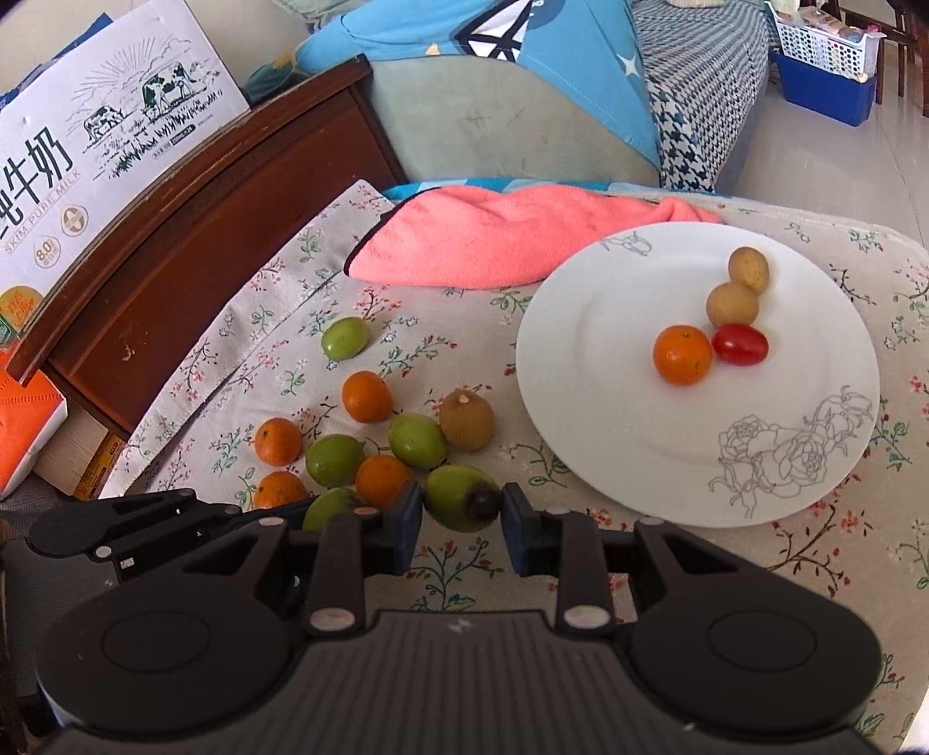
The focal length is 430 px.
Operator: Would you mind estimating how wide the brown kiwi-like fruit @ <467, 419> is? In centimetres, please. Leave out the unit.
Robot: 2.7
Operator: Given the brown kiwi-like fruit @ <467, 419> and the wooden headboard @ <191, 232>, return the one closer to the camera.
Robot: brown kiwi-like fruit
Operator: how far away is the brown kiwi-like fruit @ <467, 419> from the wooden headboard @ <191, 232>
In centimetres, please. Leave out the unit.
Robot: 33.7
